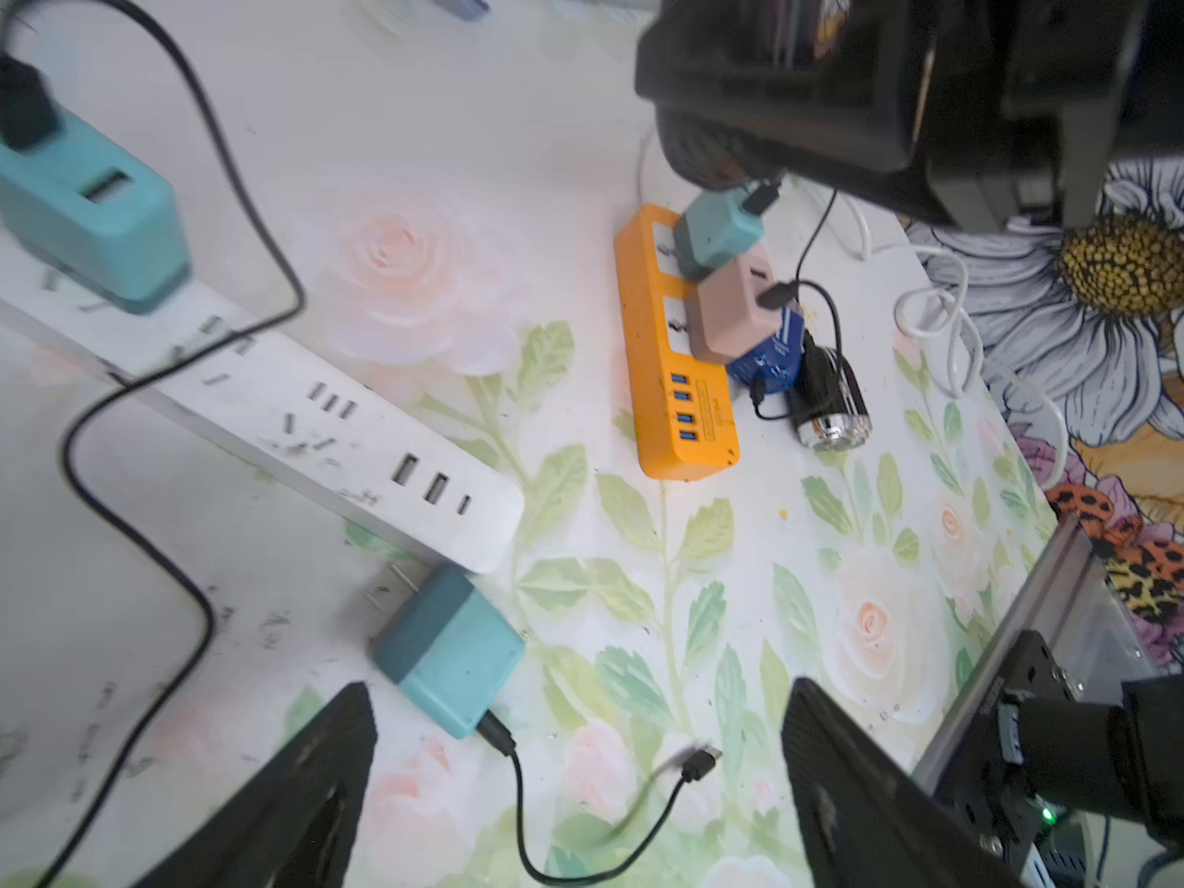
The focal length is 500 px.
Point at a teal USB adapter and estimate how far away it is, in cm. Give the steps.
Position in the image: (453, 653)
Endpoints: (403, 604), (497, 691)
Size in the image = √((497 − 403)² + (691 − 604)²) = 128 px
Physical size ≈ 4.8 cm
Depth = focal length × physical size ÷ size in the image = 500 × 4.8 ÷ 128 = 18.8 cm
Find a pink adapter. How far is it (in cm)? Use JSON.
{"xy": [734, 323], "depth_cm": 26.8}
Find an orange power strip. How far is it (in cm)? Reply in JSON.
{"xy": [675, 386], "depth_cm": 28.0}
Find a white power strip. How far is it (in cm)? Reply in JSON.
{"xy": [320, 431], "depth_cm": 19.0}
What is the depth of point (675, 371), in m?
0.285
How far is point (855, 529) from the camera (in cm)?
36.4
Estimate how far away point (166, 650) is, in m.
0.169
